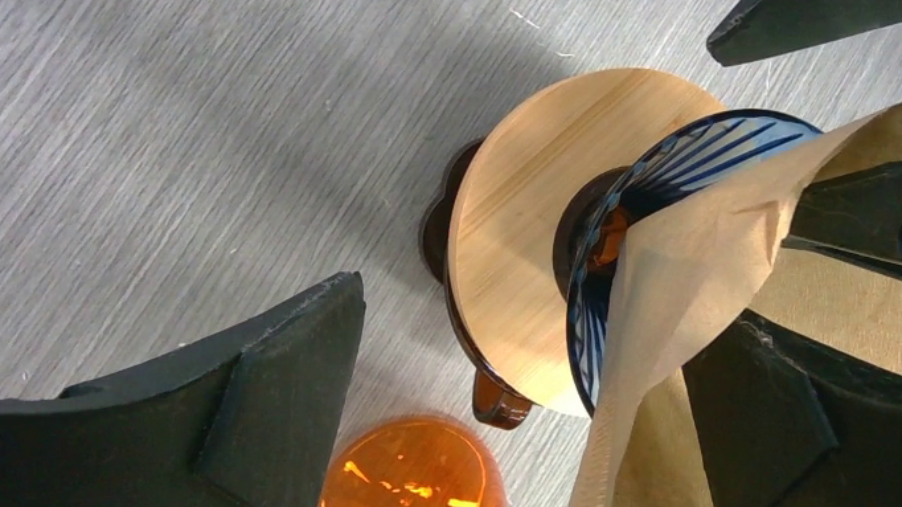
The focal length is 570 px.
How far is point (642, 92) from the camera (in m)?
0.188
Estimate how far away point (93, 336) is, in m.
0.225
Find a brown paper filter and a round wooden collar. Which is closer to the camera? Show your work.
Brown paper filter: at (706, 266), depth ≈ 10.4 cm
Round wooden collar: at (590, 122), depth ≈ 18.3 cm
Depths: 10.4 < 18.3
Closer: brown paper filter
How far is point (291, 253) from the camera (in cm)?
24.7
